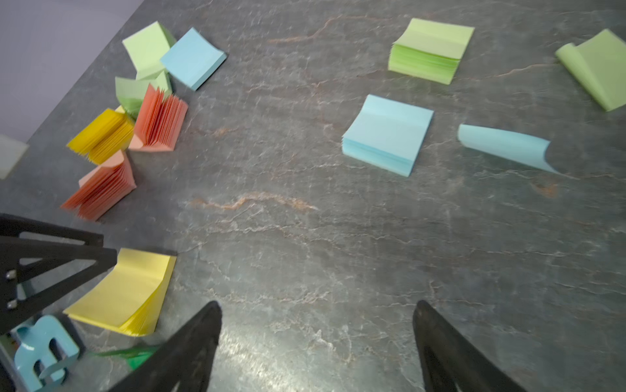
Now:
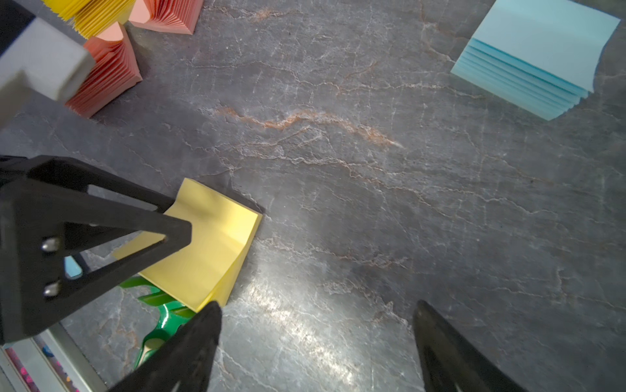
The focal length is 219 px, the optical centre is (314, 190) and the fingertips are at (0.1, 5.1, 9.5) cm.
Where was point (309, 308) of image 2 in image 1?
[260, 348]
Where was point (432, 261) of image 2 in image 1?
[345, 291]
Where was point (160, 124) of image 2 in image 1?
[148, 218]
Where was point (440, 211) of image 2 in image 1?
[347, 251]
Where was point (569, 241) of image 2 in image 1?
[434, 259]
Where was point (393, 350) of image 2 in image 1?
[324, 372]
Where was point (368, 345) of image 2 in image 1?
[305, 371]
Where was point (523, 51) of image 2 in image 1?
[371, 139]
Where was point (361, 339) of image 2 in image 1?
[300, 367]
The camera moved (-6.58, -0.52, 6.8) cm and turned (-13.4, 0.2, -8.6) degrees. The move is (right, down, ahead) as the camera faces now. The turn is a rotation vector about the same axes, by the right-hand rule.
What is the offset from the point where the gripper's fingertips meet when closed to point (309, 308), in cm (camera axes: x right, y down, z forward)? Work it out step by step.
In image 1: (260, 348)
Lens distortion: small
Corrected for the turn = (260, 348) rotated by (13.4, -0.2, 8.6) degrees = (249, 272)
Parallax in x = 249 - 309 = -60 px
Pixels from centre = 249 - 314 = -65 px
Depth = (focal length * move right - pixels from centre * move ahead) / parallax = (219 * (-6.58) - (-65) * 6.8) / (-60) = (-1441.02 - (-442)) / (-60) = -999.02 / (-60) = 16.7 cm
Right of the camera ~ -0.4 cm
Down from the camera ~ 8.3 cm
Offset = (right, down, depth) - fingertips = (-0.4, 8.3, 16.7) - (0.1, 5.1, 9.5) = (-0.5, 3.2, 7.2) cm
Is that point where the fingertips would close? no
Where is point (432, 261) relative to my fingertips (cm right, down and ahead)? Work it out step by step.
In image 1: (345, 291)
Lens distortion: small
Corrected for the turn = (345, 291) rotated by (13.4, -0.2, 8.6) degrees = (331, 237)
Parallax in x = 331 - 432 = -101 px
Pixels from centre = 331 - 314 = 17 px
Depth = (focal length * move right - pixels from centre * move ahead) / parallax = (219 * (-6.58) - 17 * 6.8) / (-101) = (-1441.02 - 115.6) / (-101) = -1556.62 / (-101) = 15.4 cm
Right of the camera ~ 8.3 cm
Down from the camera ~ 4.6 cm
Offset = (right, down, depth) - fingertips = (8.3, 4.6, 15.4) - (0.1, 5.1, 9.5) = (8.2, -0.5, 5.9) cm
Is that point where the fingertips would close? no
